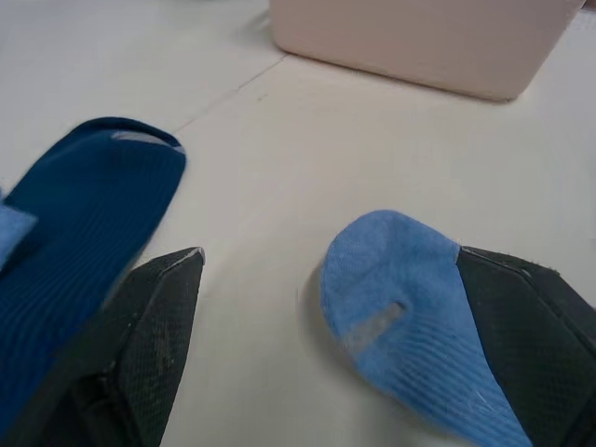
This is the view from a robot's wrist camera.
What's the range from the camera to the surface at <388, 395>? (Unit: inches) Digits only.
4.7

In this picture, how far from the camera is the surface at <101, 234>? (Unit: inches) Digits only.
6.4

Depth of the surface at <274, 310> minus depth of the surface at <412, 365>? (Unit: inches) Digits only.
0.8

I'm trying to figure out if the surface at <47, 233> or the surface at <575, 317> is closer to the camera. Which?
surface at <575, 317>

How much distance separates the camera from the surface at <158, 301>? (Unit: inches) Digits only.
2.7

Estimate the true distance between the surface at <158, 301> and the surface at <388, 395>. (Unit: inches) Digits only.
3.4

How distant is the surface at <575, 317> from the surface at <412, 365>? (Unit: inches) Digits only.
2.7

